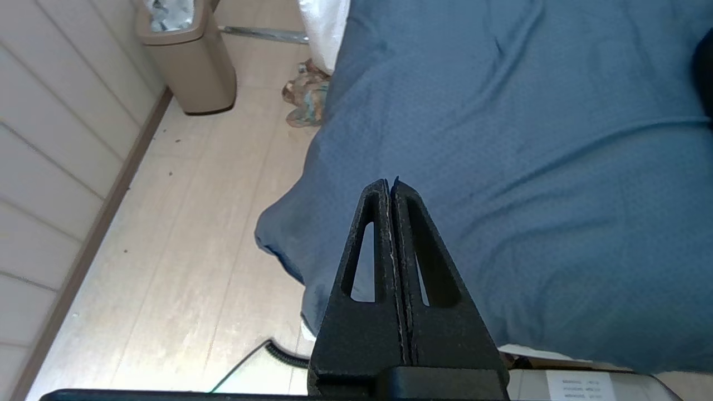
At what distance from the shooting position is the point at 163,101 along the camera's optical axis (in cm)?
135.1

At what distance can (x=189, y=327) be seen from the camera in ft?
3.401

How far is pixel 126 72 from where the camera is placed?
1.176 m

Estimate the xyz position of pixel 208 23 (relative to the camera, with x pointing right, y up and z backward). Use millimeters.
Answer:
(-454, 558, -1101)

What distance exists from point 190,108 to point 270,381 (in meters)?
0.982

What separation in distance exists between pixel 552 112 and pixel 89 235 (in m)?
1.308

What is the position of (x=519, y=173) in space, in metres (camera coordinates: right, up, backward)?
(0.166, 0.033, -0.371)

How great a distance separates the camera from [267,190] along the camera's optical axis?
1216 mm

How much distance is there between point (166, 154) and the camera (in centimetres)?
129.1

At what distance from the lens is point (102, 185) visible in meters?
1.168

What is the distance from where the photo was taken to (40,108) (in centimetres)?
93.3

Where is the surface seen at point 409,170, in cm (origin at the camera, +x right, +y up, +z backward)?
(5.3, 3.6, -37.2)

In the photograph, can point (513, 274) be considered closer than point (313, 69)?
Yes

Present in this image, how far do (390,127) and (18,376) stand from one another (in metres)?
1.273

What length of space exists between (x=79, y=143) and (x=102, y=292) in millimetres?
449

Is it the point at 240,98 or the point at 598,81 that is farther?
the point at 240,98

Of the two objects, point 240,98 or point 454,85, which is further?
point 240,98

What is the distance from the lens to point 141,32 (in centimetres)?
106.6

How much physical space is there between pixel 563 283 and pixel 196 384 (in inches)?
38.06

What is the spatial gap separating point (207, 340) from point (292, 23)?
1.251 m

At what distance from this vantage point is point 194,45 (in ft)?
3.556
